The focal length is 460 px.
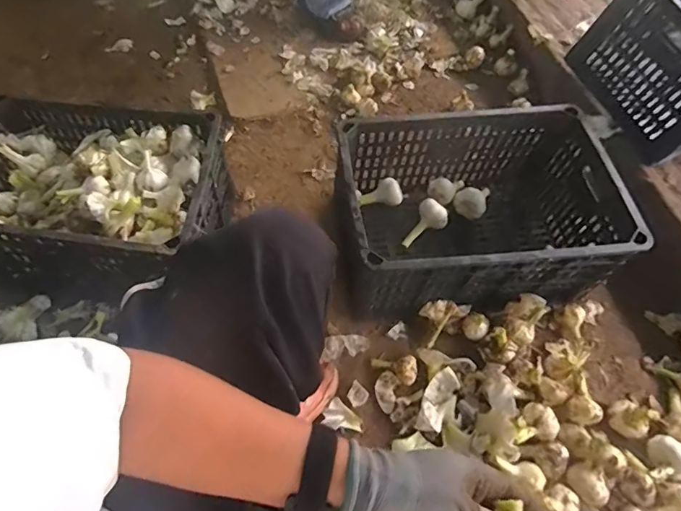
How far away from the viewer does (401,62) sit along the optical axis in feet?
4.045

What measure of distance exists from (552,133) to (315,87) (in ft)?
1.895

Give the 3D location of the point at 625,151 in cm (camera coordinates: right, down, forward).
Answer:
(58.2, -21.8, 98.0)

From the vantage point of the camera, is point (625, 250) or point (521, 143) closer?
point (625, 250)

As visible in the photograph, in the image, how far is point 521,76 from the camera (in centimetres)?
117.4

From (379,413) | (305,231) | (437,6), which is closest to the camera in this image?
(305,231)

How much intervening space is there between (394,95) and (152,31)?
0.753m

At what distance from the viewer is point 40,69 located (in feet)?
4.109

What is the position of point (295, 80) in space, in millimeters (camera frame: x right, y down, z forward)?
(-122, -467, 1179)

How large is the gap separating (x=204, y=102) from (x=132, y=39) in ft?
1.226

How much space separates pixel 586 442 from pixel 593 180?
0.438 m

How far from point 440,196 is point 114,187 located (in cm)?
62.5

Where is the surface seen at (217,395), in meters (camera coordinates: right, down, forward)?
(-0.101, 0.112, 0.369)

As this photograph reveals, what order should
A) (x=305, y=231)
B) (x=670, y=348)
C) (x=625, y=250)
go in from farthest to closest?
(x=670, y=348), (x=625, y=250), (x=305, y=231)

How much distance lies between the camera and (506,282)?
2.680 feet

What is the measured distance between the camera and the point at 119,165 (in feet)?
2.587

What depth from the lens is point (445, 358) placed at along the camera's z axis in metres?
0.824

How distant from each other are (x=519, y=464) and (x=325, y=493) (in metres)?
0.527

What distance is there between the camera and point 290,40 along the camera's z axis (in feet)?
4.194

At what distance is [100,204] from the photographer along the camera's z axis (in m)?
0.701

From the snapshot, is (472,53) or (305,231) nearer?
(305,231)

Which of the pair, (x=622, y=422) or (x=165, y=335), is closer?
(x=165, y=335)

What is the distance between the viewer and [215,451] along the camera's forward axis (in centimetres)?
35.9
